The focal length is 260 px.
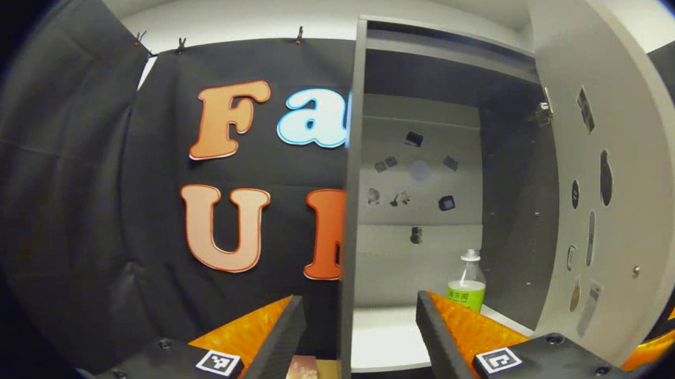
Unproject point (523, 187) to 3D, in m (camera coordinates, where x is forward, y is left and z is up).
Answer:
(0.430, -0.392, -0.001)

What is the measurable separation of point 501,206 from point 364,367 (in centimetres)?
48.8

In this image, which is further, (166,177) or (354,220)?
(166,177)

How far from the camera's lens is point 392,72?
0.449m

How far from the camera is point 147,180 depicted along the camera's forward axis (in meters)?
0.717

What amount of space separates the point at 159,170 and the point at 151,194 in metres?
0.101

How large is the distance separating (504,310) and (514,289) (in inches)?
2.73

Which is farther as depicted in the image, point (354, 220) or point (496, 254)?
point (496, 254)

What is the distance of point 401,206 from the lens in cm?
59.5

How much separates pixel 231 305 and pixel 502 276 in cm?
78.8

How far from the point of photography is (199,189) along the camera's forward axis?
0.726m

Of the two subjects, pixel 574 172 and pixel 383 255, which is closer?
pixel 574 172

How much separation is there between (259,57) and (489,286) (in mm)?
1139

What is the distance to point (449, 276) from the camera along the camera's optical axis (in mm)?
554

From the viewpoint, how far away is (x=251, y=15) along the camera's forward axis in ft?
3.674

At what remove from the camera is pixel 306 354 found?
0.662 m

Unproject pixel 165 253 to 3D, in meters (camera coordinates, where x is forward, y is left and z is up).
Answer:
(0.722, 0.621, -0.263)

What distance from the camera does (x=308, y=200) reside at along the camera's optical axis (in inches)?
27.81

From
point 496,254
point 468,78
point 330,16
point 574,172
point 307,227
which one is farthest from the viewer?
point 330,16

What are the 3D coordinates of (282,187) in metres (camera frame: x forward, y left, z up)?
(0.727, 0.161, 0.004)

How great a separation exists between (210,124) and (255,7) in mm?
1112

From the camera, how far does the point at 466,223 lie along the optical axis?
1.919ft

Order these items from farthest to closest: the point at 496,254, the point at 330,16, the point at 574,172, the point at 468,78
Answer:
1. the point at 330,16
2. the point at 496,254
3. the point at 468,78
4. the point at 574,172
